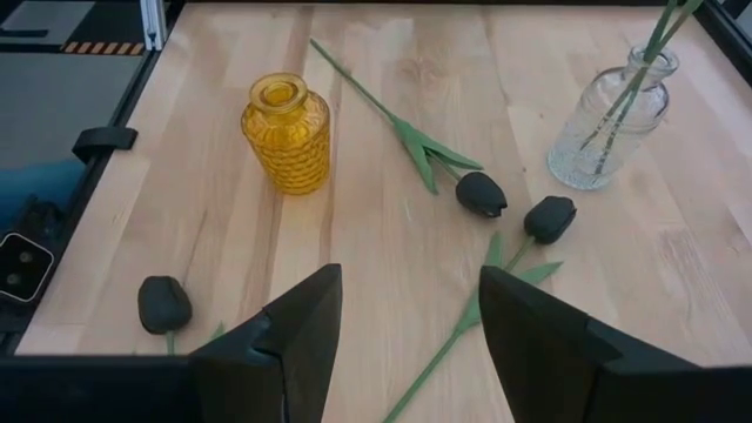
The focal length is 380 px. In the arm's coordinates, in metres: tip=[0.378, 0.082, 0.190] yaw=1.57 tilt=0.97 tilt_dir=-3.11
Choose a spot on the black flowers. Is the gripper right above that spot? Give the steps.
Black flowers: pixel (481, 193)
Going straight down, the gripper lands at: (406, 394)
Gap right in the image ≈ 0.070 m
Gap up in the image ≈ 0.151 m
Image right, in the arm's axes = (cos(yaw), sin(yaw)) = (cos(1.57), sin(1.57)) = (0.001, 1.000)
Image up, in the arm's axes = (-sin(yaw), cos(yaw)) = (-1.000, 0.001)
Move = gap right × image right + gap up × image up = 0.070 × (0.001, 1.000) + 0.151 × (-1.000, 0.001) = (-0.151, 0.070) m
Target = tip + move = (0.378, 0.082) + (-0.151, 0.070) = (0.227, 0.152) m
Distance to move = √((-0.151)² + 0.070²) = 0.166 m
Lined up (within 0.02 m)? 0.166 ≥ 0.02, so no
